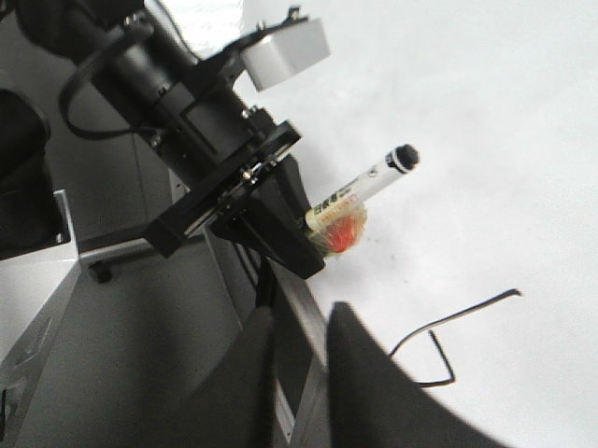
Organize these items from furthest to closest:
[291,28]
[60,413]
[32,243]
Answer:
[60,413]
[32,243]
[291,28]

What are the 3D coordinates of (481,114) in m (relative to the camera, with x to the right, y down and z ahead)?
(0.132, -0.074, 0.341)

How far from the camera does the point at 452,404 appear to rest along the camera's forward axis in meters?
0.289

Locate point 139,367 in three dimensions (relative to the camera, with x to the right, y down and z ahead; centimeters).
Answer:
(-42.5, 39.9, 120.1)

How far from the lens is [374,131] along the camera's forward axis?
1.278ft

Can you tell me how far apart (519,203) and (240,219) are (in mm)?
184

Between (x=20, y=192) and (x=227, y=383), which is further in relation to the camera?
(x=20, y=192)

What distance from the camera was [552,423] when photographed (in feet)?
0.845

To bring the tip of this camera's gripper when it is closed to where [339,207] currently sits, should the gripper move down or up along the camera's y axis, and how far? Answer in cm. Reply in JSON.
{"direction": "up", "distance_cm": 3.6}

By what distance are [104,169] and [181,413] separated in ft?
4.061

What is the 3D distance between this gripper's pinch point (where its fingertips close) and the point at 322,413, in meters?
0.455

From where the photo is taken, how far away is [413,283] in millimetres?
326

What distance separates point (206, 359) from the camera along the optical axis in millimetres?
1222

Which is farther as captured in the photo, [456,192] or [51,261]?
[51,261]

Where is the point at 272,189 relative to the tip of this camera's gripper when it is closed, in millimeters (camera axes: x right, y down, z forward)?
(-19, -46, 152)

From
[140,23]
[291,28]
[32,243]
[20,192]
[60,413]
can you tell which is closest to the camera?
[291,28]

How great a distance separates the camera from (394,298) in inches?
13.00

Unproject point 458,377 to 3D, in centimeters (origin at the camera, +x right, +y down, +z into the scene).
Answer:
(9.8, 10.3, 29.1)

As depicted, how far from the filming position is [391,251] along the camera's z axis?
1.124 ft

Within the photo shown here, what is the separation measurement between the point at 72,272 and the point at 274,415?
1.549 feet

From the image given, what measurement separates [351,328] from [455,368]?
22.9cm

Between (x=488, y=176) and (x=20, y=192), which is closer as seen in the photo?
(x=488, y=176)

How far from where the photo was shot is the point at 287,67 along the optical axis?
0.242 m

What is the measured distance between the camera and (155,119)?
0.276 meters

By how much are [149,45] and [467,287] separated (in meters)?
0.248

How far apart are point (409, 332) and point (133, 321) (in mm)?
1132

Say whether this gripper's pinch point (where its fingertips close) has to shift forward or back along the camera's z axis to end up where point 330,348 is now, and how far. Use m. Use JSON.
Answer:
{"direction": "back", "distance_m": 0.020}
